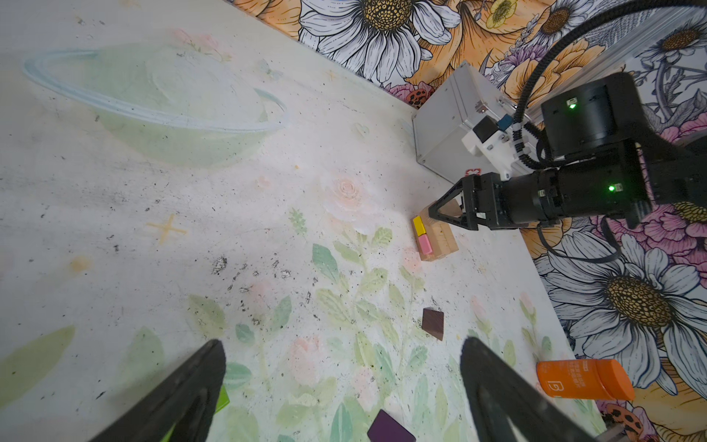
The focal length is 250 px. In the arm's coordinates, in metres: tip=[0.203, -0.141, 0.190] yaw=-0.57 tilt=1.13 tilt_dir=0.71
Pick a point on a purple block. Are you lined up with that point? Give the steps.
Purple block: pixel (384, 421)
Spot straight below the gripper: (239, 376)
Error right in the picture ≈ 0.155 m
Error up in the picture ≈ -0.038 m
Picture right, in the arm's axes = (cos(yaw), sin(yaw)) = (cos(-0.57), sin(-0.57)) = (0.842, -0.540)
Picture up, in the arm's axes = (-sin(yaw), cos(yaw)) = (0.540, 0.842)
Move = error right · picture right + error up · picture up = 0.155 · (0.842, -0.540) + (-0.038) · (0.540, 0.842) = (0.110, -0.116) m
Target = tip + move = (0.203, -0.141) + (0.110, -0.116) = (0.313, -0.257) m
Length of the move = √(0.110² + (-0.116)²) = 0.160 m
Lined up (within 0.02 m)? 0.160 ≥ 0.02, so no
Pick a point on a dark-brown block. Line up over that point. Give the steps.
Dark-brown block: pixel (433, 318)
Spot straight below the gripper: (239, 376)
Error right in the picture ≈ 0.253 m
Error up in the picture ≈ 0.067 m
Picture right, in the arm's axes = (cos(yaw), sin(yaw)) = (cos(-0.57), sin(-0.57)) = (0.842, -0.540)
Picture up, in the arm's axes = (-sin(yaw), cos(yaw)) = (0.540, 0.842)
Move = error right · picture right + error up · picture up = 0.253 · (0.842, -0.540) + 0.067 · (0.540, 0.842) = (0.249, -0.080) m
Target = tip + move = (0.203, -0.141) + (0.249, -0.080) = (0.452, -0.221) m
Length of the move = √(0.249² + (-0.080)²) = 0.262 m
Lined up before moving (within 0.02 m)? 0.262 ≥ 0.02, so no
